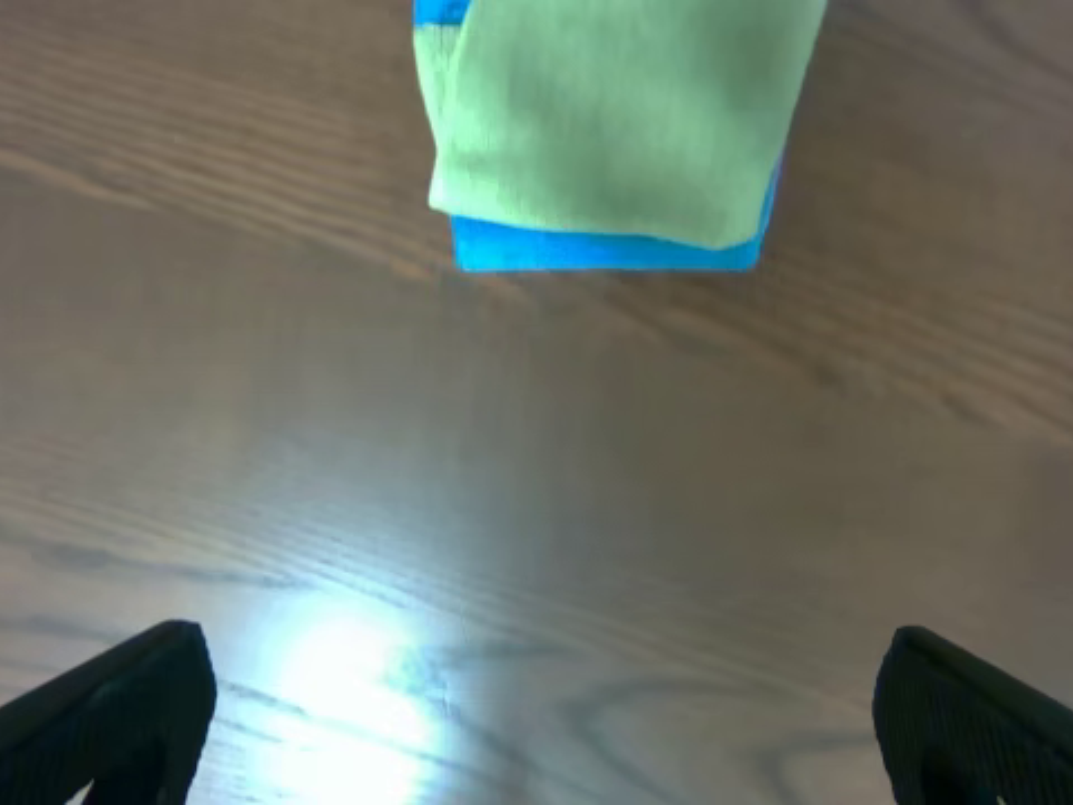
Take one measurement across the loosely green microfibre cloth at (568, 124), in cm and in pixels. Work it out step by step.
Actual span ~ 15.0 cm
Edge pixels: (432, 124), (787, 124)
Apparent span = 787 - 432 = 355 px
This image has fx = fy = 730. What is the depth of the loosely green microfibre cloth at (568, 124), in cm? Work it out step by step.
Distance = focal length * actual span / apparent span = 730 * 15.0 / 355 = 30.8 cm
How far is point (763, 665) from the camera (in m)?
0.416
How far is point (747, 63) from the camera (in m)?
0.294
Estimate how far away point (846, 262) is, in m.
0.424
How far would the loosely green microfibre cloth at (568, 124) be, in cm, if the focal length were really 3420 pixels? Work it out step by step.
Distance = focal length * actual span / apparent span = 3420 * 15.0 / 355 = 144.5 cm
